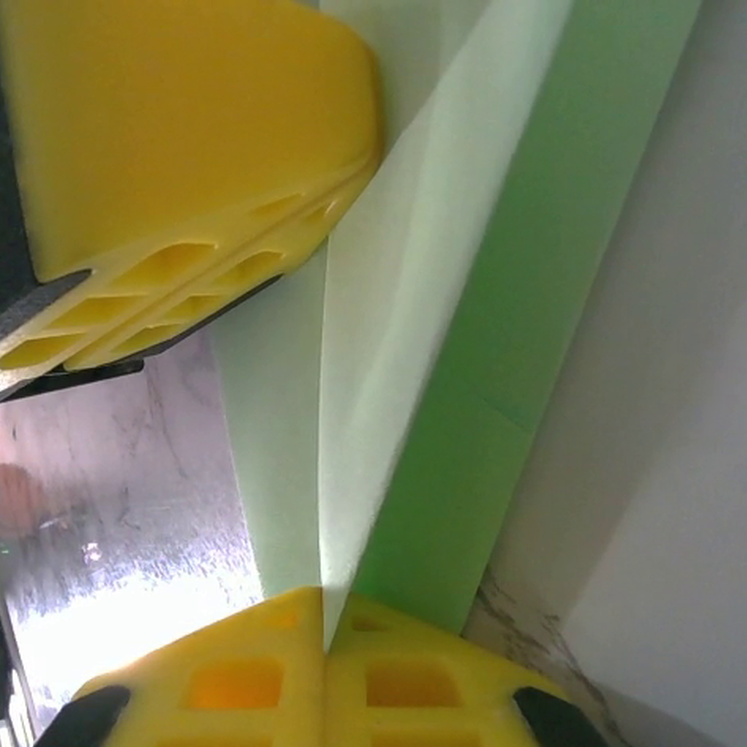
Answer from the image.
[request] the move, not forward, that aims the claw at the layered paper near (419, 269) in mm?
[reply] Right: 11mm, then up: 53mm.
